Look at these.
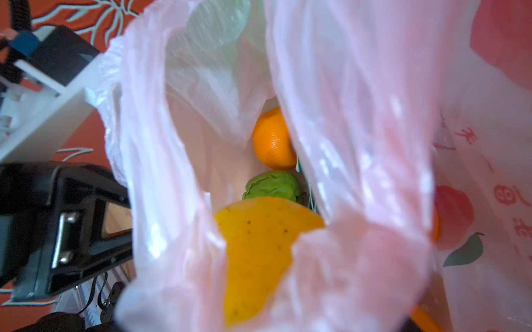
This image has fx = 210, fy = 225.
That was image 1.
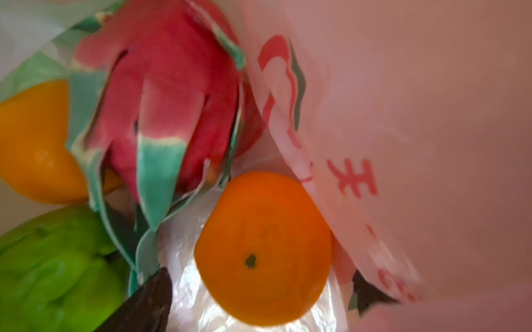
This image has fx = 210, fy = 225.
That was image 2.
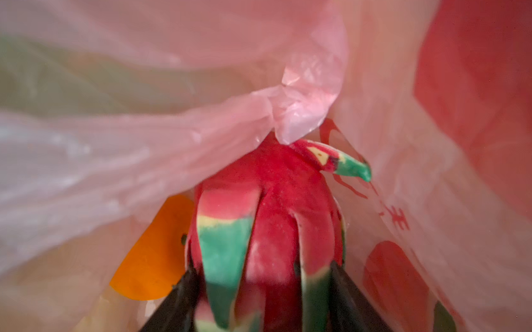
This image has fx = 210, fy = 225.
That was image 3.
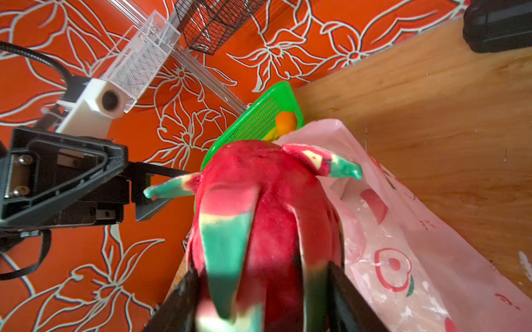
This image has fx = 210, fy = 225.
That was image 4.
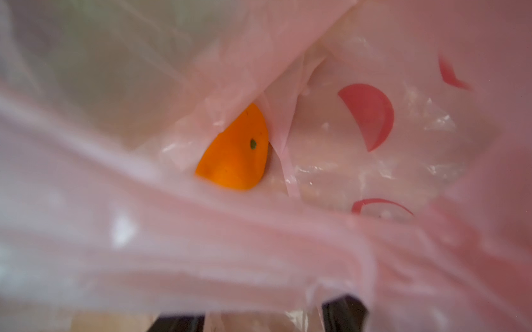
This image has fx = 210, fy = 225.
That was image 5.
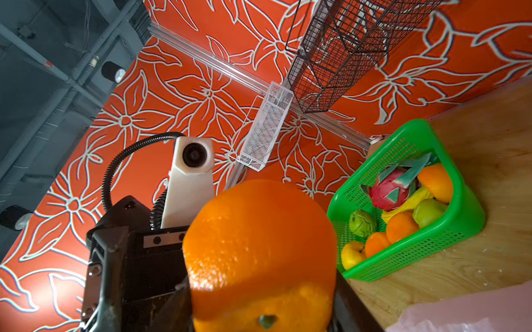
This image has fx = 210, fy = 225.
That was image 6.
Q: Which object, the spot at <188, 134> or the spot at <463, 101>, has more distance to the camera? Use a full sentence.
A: Of the two, the spot at <188, 134> and the spot at <463, 101>, the farther is the spot at <188, 134>.
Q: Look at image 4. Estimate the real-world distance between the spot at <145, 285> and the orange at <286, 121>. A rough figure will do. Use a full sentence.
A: A straight line from the spot at <145, 285> to the orange at <286, 121> would be 63 centimetres long.
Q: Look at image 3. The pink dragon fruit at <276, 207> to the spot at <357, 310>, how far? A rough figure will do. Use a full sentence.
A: The real-world distance between the pink dragon fruit at <276, 207> and the spot at <357, 310> is approximately 4 centimetres.
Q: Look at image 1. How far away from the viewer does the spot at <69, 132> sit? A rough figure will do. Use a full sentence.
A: The distance between the lens and the spot at <69, 132> is 15 centimetres.
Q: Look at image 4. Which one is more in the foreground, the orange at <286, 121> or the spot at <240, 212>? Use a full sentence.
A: Between the orange at <286, 121> and the spot at <240, 212>, the one more in the foreground is the spot at <240, 212>.
